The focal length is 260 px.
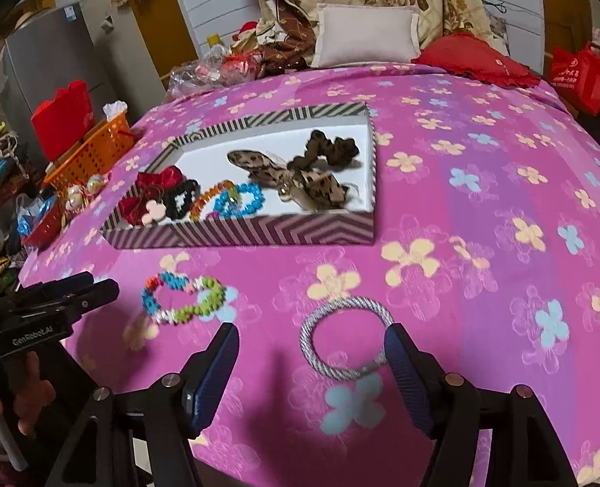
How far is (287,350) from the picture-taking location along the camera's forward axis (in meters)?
0.16

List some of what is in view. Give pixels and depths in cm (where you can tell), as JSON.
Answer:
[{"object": "leopard bow", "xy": [301, 173]}, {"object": "multicoloured bead bracelet", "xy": [183, 299]}, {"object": "striped tray", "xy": [238, 232], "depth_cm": 21.3}, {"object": "red bag", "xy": [579, 72]}, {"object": "orange basket", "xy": [95, 148]}, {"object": "silver-grey hair ring", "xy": [345, 337]}]

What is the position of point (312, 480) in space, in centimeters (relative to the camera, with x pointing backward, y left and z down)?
(-10.0, -0.6, 13.3)

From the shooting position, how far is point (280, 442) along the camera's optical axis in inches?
4.72

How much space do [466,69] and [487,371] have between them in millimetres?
758

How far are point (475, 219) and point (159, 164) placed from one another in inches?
17.30

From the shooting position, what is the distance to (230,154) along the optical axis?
0.825ft

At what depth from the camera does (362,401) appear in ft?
0.42

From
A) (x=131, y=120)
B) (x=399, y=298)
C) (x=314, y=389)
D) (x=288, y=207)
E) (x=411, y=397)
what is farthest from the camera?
(x=131, y=120)

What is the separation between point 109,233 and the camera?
0.26 metres

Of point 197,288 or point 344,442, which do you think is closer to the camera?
point 344,442

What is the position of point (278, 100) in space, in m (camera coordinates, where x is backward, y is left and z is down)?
(-0.495, 0.048, -0.307)

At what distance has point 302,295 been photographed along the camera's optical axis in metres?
0.18

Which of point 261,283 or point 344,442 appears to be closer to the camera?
point 344,442

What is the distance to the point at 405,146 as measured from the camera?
0.29m

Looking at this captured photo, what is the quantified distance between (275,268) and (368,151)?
0.591ft

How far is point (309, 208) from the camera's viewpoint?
218 millimetres

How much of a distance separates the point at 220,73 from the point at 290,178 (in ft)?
3.18
